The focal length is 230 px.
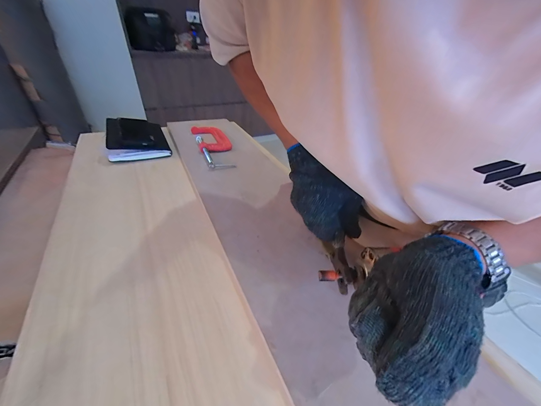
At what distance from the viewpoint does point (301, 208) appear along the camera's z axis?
304 mm

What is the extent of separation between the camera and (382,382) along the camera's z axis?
13.9 centimetres

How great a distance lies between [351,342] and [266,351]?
0.096 meters

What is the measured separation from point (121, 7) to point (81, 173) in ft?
5.344

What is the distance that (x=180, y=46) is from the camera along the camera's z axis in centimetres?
199.9

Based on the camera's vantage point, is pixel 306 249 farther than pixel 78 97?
No

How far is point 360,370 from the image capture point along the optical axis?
24.2 centimetres

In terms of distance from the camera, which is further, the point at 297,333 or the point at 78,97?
the point at 78,97

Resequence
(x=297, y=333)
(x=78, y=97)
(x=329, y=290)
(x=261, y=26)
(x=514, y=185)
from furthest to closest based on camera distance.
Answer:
(x=78, y=97) → (x=329, y=290) → (x=297, y=333) → (x=261, y=26) → (x=514, y=185)

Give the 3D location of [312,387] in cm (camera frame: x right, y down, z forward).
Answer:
(4.1, 18.2, 23.0)

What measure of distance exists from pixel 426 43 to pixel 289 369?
11.50 inches

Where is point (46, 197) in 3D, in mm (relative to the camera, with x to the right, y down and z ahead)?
(-506, -12, 526)

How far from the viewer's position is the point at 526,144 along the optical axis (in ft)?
0.414

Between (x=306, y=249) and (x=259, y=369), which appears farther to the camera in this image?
(x=306, y=249)

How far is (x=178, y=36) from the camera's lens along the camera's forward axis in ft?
6.493

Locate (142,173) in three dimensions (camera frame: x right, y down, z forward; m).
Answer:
(-0.305, -0.071, 0.554)

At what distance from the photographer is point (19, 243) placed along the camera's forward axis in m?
0.424

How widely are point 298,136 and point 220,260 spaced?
0.211 metres

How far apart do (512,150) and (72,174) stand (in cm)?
67.9

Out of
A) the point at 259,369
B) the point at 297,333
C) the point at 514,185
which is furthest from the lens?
the point at 297,333

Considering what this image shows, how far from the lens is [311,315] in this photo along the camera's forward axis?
290 millimetres

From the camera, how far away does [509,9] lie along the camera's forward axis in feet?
0.373

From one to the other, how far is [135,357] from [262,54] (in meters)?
0.346
